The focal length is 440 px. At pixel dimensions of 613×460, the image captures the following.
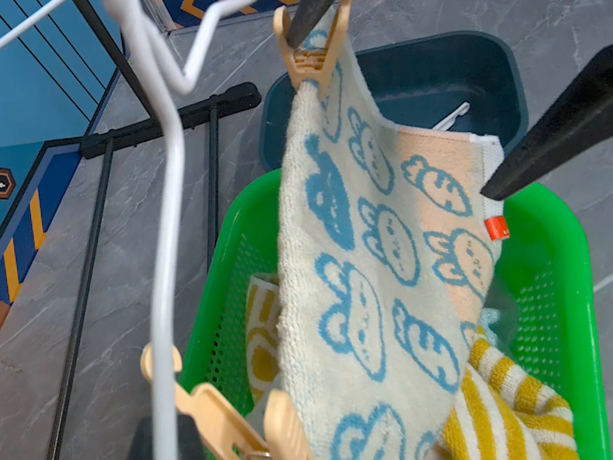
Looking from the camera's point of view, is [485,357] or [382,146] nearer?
[382,146]

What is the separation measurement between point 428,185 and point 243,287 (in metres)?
0.197

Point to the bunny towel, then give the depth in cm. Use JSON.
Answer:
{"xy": [358, 293], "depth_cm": 22.2}

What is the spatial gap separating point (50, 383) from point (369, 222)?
0.460 metres

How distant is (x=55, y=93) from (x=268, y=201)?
441mm

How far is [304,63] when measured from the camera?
0.223 metres

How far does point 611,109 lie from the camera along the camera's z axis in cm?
17.8

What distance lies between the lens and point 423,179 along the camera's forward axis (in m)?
0.317

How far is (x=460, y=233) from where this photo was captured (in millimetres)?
313

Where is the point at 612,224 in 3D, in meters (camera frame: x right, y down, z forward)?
(0.245, -0.009, 0.473)

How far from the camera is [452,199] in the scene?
32.0 centimetres

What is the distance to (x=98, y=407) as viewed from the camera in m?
0.476

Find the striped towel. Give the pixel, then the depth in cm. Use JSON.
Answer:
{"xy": [510, 451], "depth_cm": 28.9}

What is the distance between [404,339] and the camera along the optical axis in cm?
25.2

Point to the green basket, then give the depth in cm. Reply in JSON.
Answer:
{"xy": [556, 266], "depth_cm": 37.2}

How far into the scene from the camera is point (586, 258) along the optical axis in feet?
1.186

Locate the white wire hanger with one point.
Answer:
(171, 224)

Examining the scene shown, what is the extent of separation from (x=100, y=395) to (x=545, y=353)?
0.416m

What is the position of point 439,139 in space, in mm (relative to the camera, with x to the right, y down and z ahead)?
(81, -57, 326)

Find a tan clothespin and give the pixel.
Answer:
(263, 457)

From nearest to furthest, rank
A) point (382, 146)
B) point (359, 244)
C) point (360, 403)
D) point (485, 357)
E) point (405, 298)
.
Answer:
point (360, 403) → point (359, 244) → point (405, 298) → point (382, 146) → point (485, 357)

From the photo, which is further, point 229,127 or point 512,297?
point 229,127
